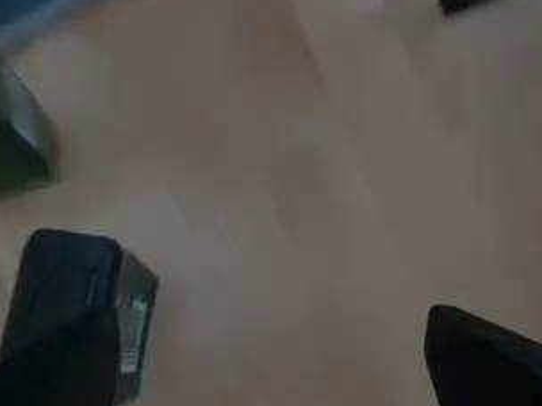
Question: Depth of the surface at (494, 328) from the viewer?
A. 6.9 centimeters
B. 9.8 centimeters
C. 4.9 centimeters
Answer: B

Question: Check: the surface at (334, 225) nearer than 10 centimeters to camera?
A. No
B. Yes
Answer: A

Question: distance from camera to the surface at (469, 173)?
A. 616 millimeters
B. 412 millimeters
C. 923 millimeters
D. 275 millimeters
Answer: D

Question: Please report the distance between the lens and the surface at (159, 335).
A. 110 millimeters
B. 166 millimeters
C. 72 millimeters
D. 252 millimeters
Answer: D

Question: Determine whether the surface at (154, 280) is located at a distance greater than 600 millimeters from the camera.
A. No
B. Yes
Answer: A

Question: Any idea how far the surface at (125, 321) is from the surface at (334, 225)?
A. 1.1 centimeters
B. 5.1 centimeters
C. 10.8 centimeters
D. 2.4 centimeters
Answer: C

